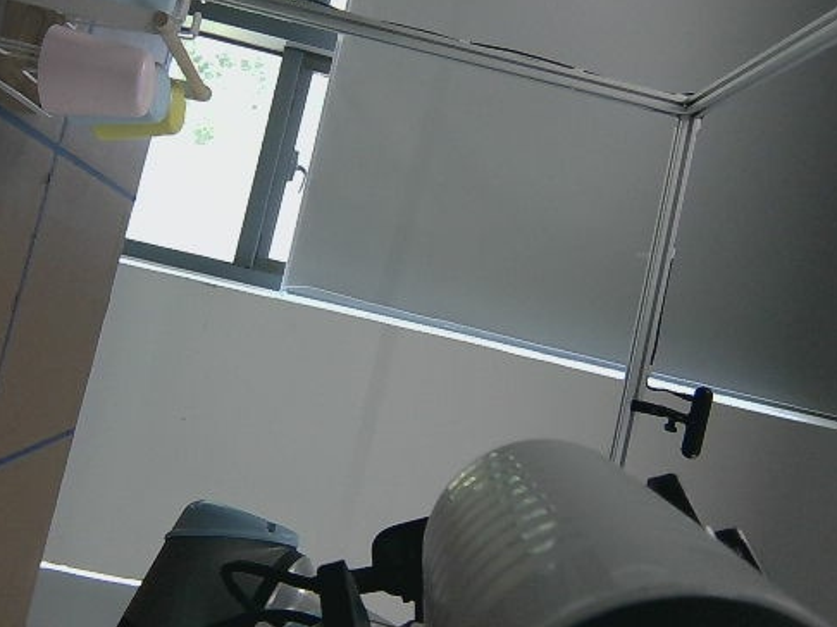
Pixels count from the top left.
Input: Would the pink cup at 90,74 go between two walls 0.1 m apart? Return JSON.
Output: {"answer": true}
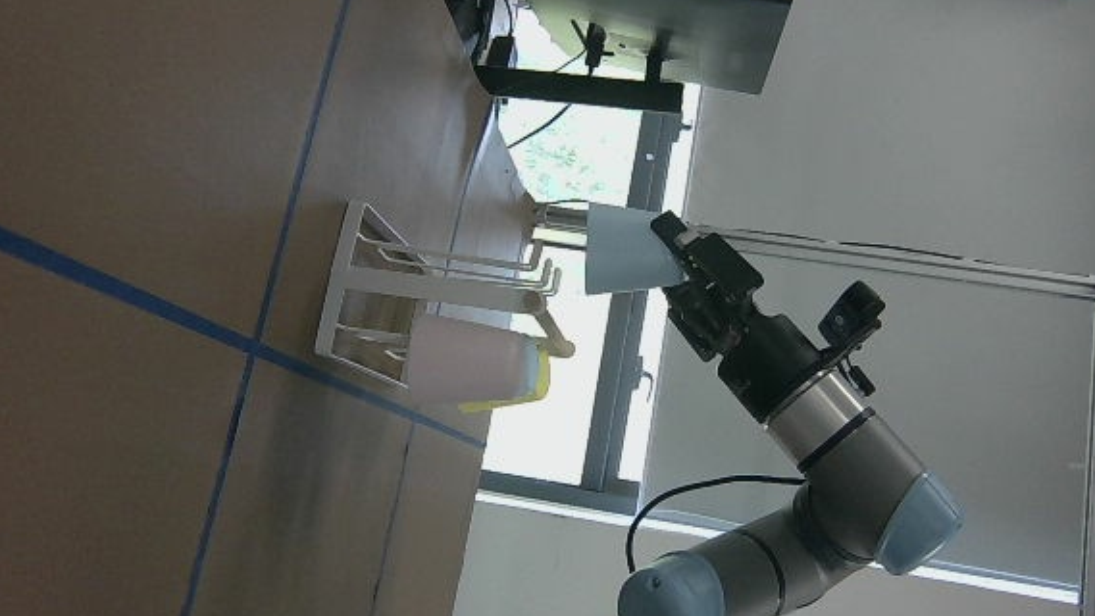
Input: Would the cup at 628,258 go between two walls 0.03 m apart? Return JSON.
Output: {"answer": false}
